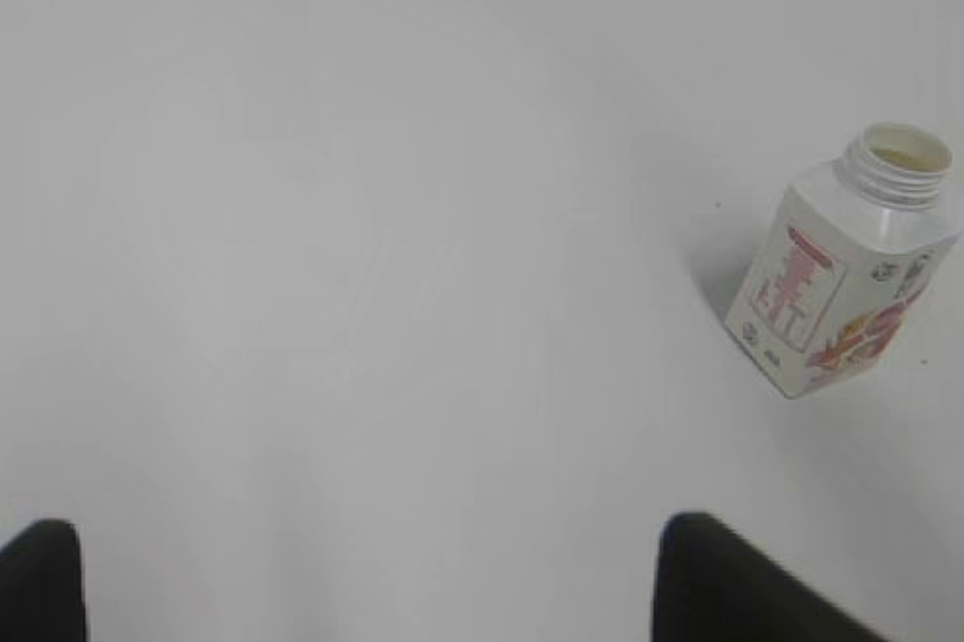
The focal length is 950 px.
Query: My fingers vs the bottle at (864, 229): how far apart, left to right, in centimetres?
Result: Right by 16.5 cm
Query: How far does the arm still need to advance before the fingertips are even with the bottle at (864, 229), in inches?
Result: 8.1 in
